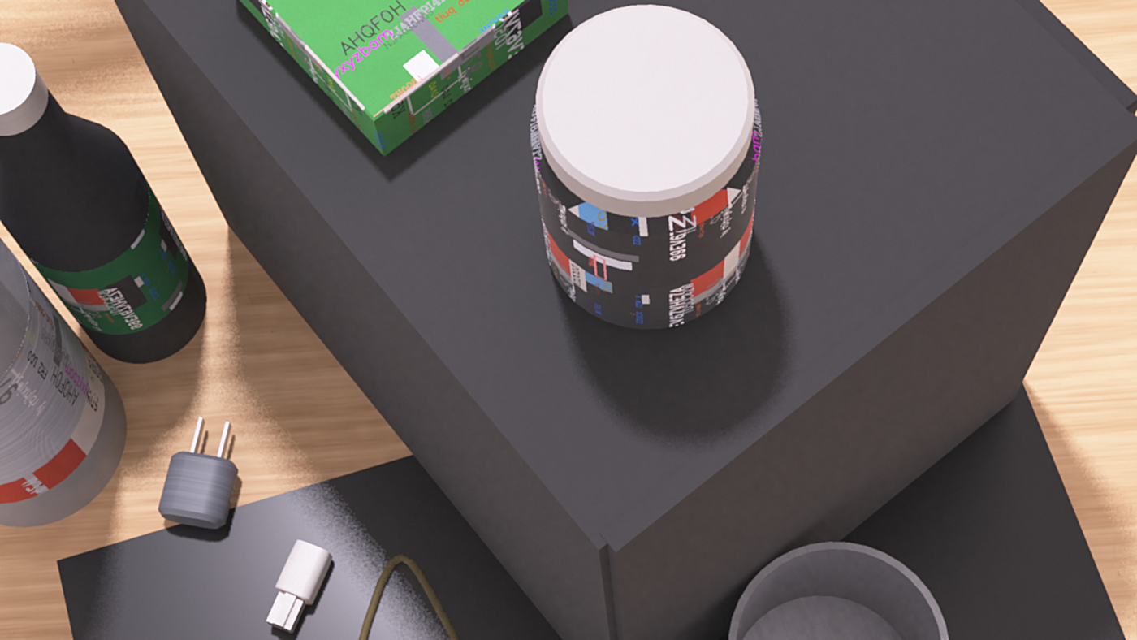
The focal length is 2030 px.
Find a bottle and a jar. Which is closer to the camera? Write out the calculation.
Bottle: at (92, 223), depth: about 82.3 cm
Jar: at (646, 165), depth: about 56.2 cm
Comparison: 56.2 < 82.3
Answer: jar
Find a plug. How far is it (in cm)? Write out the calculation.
Pixel: (298, 584)
Endpoints: (278, 628), (315, 546)
Size in the image = sqrt((315 - 278)^2 + (628 - 546)^2) = 90 px
True size: about 3.9 cm
Distance = focal length * true size / size in the image = 2030 * 3.9 / 90 = 88.0 cm
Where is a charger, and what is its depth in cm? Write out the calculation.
Pixel: (199, 485)
Endpoints: (169, 463), (236, 480)
Size in the image = sqrt((236 - 169)^2 + (480 - 463)^2) = 69 px
True size: about 3.1 cm
Distance = focal length * true size / size in the image = 2030 * 3.1 / 69 = 91.2 cm
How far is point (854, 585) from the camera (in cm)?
87.2
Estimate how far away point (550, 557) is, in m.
0.746
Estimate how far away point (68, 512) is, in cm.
92.9
